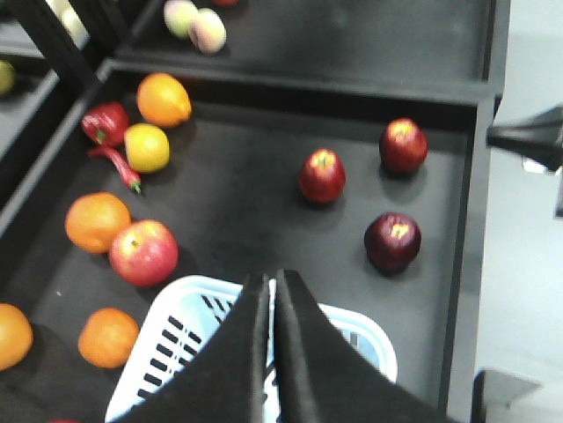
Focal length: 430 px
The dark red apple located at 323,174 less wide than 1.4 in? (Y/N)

N.

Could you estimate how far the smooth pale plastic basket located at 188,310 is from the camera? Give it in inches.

It's about 21.4 in away.

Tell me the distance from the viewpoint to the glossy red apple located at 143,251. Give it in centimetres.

The depth is 62.7 cm.

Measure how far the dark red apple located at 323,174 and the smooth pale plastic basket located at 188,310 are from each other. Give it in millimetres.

Estimated: 278 mm.

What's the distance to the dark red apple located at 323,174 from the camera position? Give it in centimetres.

Maybe 65.8 cm.

